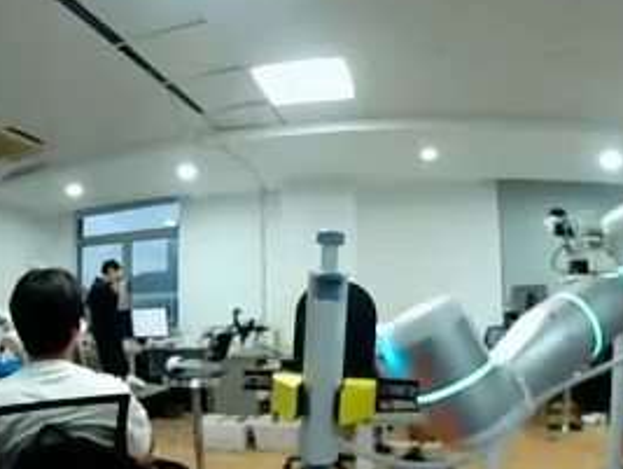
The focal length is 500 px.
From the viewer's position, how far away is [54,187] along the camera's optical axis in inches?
193.29

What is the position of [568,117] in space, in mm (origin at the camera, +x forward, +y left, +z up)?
(3673, -2090, 1056)

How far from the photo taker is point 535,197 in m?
5.234

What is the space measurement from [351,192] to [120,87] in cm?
295.6

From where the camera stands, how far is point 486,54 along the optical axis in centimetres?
284.2

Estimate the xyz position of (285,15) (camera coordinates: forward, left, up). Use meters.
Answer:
(2.474, 0.148, 1.185)

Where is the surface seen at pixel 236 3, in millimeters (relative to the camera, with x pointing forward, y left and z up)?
(2339, 389, 1202)

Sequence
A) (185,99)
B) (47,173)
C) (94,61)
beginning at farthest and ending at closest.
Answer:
(47,173)
(185,99)
(94,61)

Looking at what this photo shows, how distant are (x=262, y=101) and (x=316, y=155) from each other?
3.707 ft

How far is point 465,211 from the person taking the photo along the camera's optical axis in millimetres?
5327

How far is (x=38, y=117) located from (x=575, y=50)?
12.183 feet

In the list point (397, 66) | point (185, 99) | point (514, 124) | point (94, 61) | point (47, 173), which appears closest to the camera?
point (94, 61)

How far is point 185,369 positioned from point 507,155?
3.515 metres

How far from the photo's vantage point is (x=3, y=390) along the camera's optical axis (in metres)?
1.004

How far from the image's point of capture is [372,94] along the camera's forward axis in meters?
3.531

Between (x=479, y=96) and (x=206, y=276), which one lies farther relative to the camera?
(x=206, y=276)

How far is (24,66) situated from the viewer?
2.557 metres

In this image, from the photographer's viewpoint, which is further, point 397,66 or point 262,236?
point 262,236

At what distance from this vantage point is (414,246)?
5328 millimetres

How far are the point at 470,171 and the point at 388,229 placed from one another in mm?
1102

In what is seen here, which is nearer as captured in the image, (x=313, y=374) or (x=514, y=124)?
(x=313, y=374)

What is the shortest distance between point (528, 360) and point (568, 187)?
17.815 feet

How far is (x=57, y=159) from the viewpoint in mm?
4339
